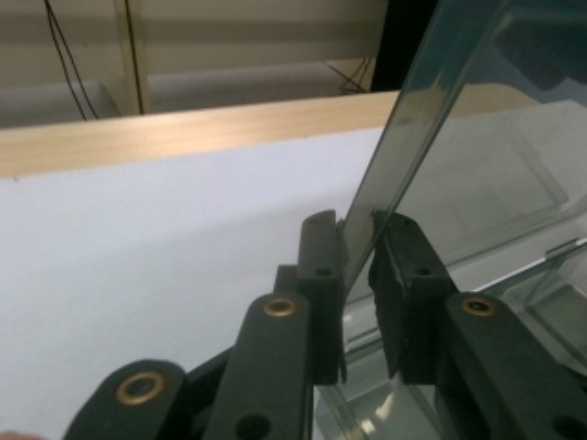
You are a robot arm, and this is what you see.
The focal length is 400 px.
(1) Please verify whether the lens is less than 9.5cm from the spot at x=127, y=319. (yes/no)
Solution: No.
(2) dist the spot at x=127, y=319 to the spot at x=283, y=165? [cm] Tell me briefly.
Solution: 15.6cm or so.
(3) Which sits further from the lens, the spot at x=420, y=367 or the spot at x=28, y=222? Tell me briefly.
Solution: The spot at x=28, y=222, I'd say.
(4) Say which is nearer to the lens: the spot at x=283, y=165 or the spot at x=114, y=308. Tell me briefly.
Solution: It's the spot at x=114, y=308.
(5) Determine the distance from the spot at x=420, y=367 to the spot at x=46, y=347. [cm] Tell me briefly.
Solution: About 16.8cm, straight-line.
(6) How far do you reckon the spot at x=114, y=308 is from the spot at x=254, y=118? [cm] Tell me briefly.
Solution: Best guess: 25.0cm.
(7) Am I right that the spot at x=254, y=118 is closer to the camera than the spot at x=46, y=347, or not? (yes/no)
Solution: No.
